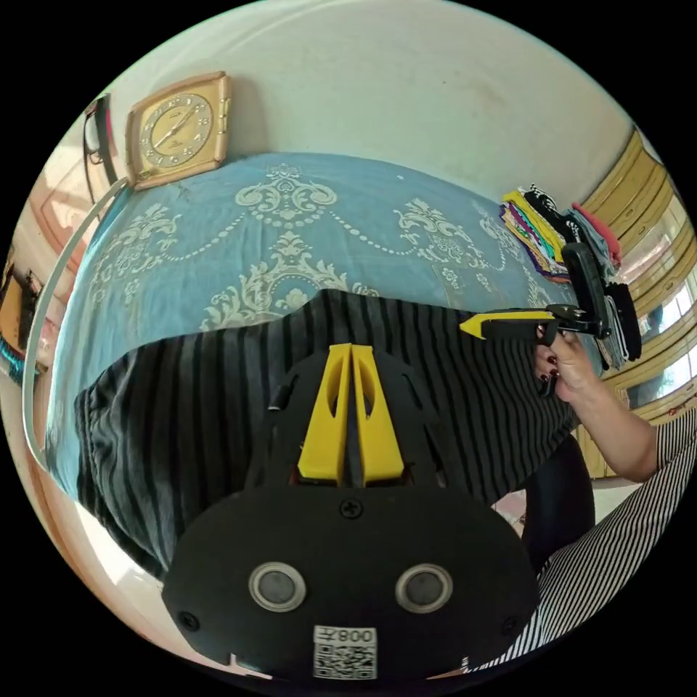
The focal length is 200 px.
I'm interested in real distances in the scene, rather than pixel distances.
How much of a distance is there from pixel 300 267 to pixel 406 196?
65.2cm

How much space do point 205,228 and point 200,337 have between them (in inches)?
16.38

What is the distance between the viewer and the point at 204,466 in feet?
0.776

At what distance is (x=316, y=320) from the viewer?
14.15 inches

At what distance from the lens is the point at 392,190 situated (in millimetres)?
702

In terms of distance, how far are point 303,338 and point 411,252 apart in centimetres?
46.5

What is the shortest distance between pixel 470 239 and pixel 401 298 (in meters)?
0.585

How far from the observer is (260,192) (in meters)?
0.529

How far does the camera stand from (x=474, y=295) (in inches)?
23.08

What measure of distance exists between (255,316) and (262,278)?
0.334 ft

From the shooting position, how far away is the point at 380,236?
570mm

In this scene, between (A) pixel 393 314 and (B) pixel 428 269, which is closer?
(A) pixel 393 314

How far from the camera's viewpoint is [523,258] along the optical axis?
85.3cm

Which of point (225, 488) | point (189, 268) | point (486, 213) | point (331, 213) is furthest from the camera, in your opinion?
point (486, 213)

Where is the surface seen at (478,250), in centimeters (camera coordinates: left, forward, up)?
(-54.4, 70.8, 44.8)

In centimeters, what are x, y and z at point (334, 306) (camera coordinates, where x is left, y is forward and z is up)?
(3.2, 38.7, 9.6)

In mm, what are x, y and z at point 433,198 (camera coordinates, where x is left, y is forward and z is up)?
(-408, 781, 772)

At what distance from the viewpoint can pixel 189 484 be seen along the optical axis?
0.213 m

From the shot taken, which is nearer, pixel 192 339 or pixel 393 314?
pixel 192 339

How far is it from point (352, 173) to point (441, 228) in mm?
454

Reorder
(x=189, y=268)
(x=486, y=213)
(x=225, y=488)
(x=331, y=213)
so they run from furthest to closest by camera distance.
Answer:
(x=486, y=213) > (x=331, y=213) > (x=189, y=268) > (x=225, y=488)

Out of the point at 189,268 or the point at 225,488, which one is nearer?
the point at 225,488

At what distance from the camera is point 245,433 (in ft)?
0.927
